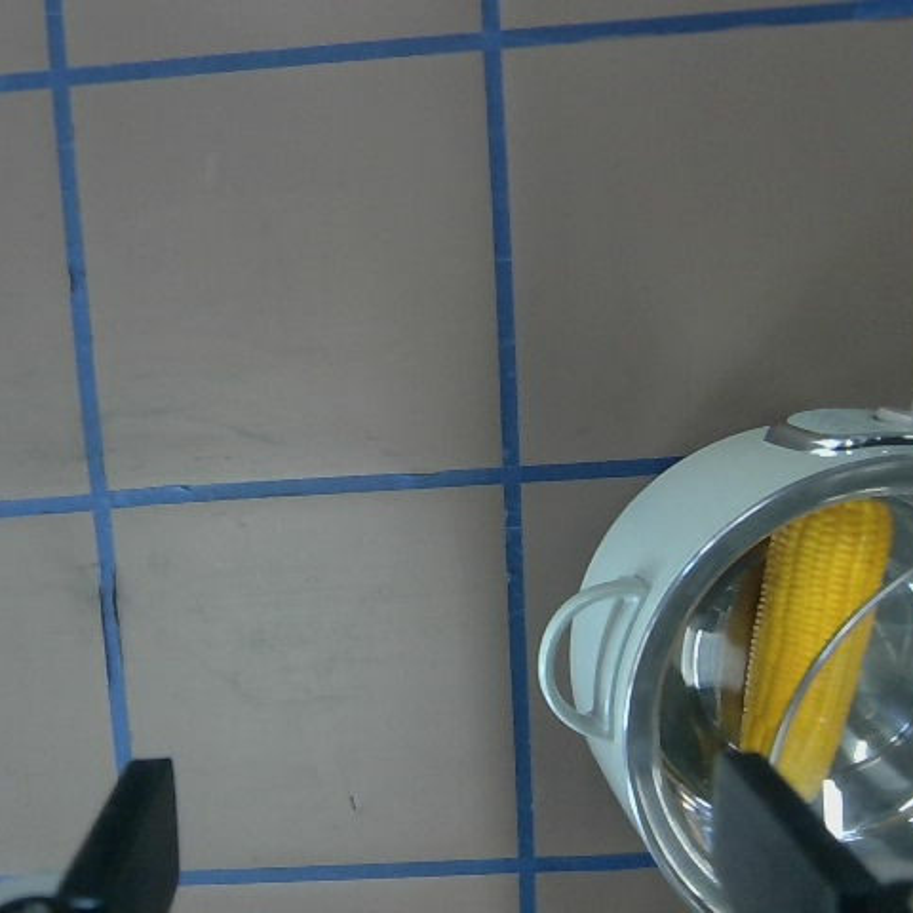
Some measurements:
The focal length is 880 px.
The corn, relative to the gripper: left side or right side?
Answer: right
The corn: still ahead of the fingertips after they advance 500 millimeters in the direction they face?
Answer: No
